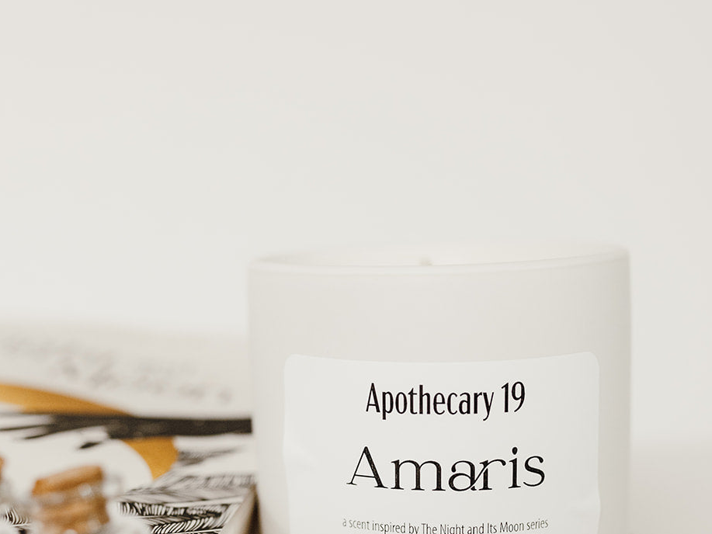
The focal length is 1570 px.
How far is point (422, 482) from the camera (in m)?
0.341
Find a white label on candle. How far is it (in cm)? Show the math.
Location: (442, 475)
Opposite edges: (286, 473), (597, 475)
Size in the image = sqrt((597 - 286)**2 + (475 - 473)**2) = 311 px
True size ~ 6.8 cm
Depth = focal length * true size / size in the image = 1570 * 6.8 / 311 = 34.3 cm
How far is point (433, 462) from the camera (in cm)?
34.0
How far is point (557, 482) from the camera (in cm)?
34.7
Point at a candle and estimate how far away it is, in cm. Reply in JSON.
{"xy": [444, 460], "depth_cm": 34.0}
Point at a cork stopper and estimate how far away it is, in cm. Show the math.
Location: (70, 502)
Opposite edges: (38, 525), (102, 480)
Size in the image = sqrt((102 - 38)**2 + (525 - 480)**2) = 78 px
True size ~ 1.5 cm
Depth = focal length * true size / size in the image = 1570 * 1.5 / 78 = 30.2 cm
